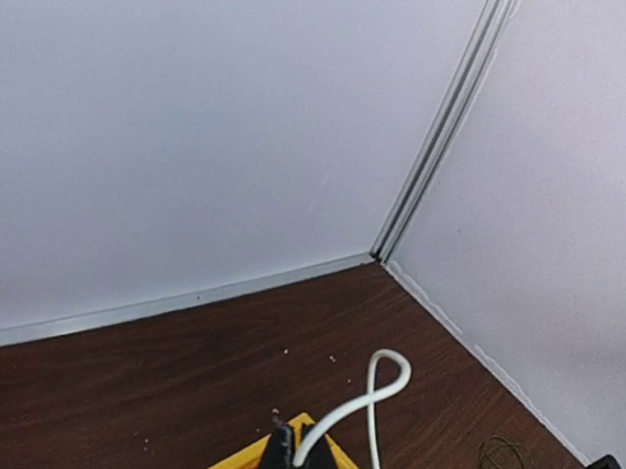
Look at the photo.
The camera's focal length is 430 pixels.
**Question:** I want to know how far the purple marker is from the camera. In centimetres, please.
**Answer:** not visible

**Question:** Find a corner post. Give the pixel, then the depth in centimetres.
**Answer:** x=462, y=114, 62.9 cm

